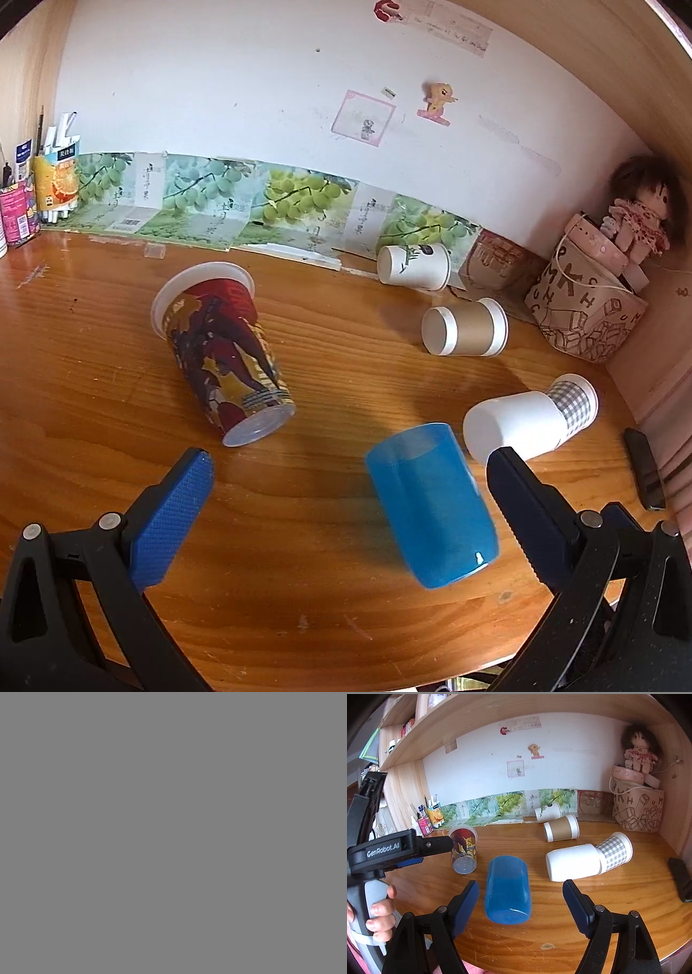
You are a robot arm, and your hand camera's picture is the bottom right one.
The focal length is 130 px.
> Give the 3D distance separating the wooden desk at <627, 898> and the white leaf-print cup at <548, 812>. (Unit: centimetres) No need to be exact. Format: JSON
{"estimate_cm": 35}
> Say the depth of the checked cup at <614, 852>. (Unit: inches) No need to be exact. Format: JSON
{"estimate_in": 8}
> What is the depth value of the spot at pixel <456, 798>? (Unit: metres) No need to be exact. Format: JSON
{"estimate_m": 0.60}
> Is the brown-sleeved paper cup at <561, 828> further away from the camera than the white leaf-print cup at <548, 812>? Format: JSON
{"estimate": false}
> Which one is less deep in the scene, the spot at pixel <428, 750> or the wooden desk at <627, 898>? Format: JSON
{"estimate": "wooden desk at <627, 898>"}
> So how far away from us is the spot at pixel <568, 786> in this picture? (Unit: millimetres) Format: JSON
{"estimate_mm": 459}
